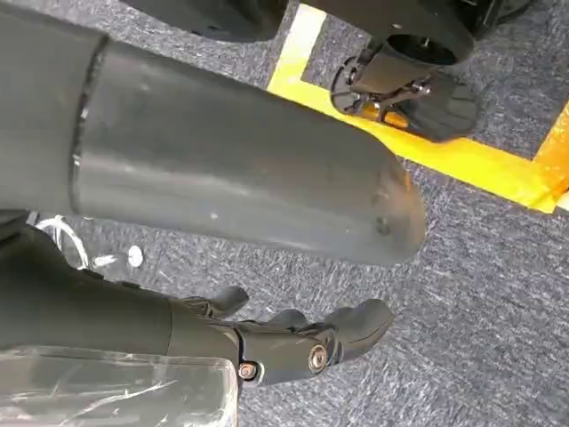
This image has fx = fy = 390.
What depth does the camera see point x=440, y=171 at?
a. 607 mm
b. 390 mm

a. 607 mm

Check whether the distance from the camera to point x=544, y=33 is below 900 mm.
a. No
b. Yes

b. Yes

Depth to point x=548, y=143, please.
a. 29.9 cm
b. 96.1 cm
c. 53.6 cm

c. 53.6 cm

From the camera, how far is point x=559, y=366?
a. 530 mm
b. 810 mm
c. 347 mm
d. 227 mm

a. 530 mm

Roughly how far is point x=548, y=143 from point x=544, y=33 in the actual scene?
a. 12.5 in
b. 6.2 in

b. 6.2 in

